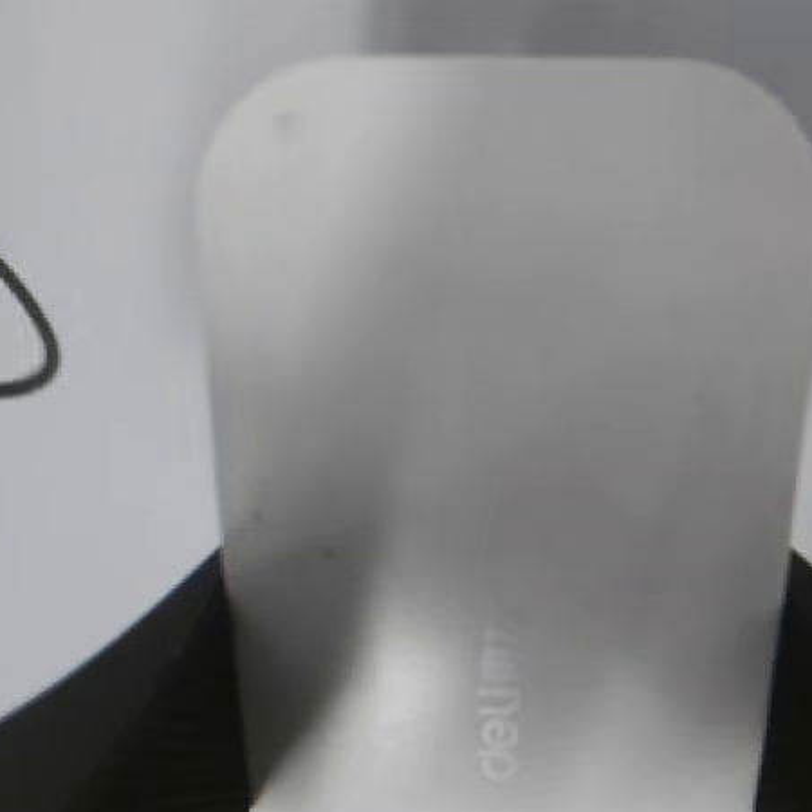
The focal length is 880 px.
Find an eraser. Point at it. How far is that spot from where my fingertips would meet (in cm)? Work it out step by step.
Where the fingertips would meet: pixel (499, 586), depth ≈ 12.1 cm
Eraser: pixel (504, 361), depth ≈ 9.1 cm
Forward = object depth - fingertip depth = 9.1 - 12.1 = -3.0 cm
Right of the fingertips ≈ 0.1 cm
Down from the fingertips ≈ -2.9 cm
Distance = √(forward² + right² + down²) = √((-3.0)² + 0.1² + (-2.9)²) = 4.2 cm
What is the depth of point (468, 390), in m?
0.09
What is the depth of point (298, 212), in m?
0.09
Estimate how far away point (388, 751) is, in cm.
10.2
